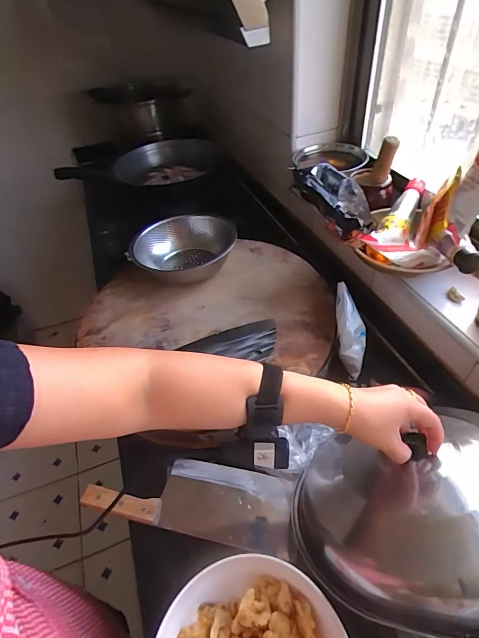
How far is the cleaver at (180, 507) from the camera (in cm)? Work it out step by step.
Endpoints: (86, 488), (289, 531)
True size: about 30.4 cm
Size in pixels = sqrt((289 - 86)^2 + (531 - 488)^2) = 208 px
Focal length: about 370 px
Distance from the camera = focal length * true size / size in pixels = 370 * 30.4 / 208 = 54.1 cm
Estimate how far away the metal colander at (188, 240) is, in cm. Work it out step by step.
Endpoints: (128, 250), (237, 237)
True size: about 23.7 cm
Size in pixels = sqrt((237 - 128)^2 + (250 - 237)^2) = 110 px
Distance from the camera = focal length * true size / size in pixels = 370 * 23.7 / 110 = 79.7 cm
